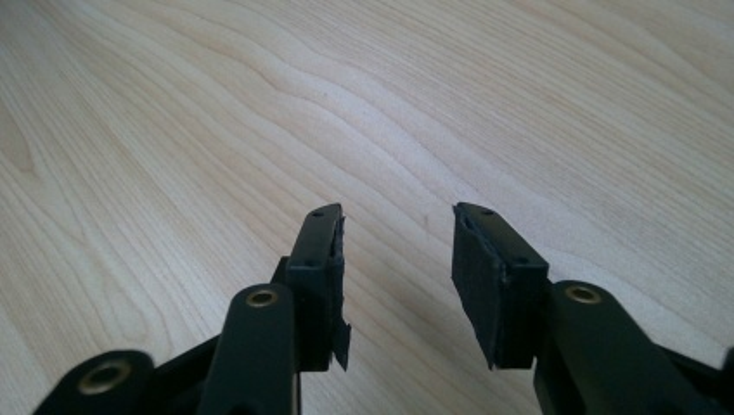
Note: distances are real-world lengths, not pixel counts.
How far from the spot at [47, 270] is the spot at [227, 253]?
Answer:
Close to 0.078 m.
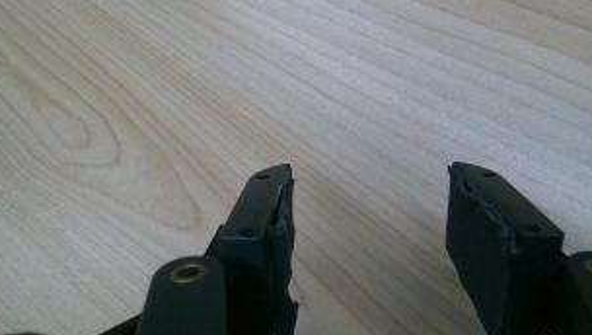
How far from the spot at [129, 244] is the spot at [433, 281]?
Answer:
Close to 0.090 m.
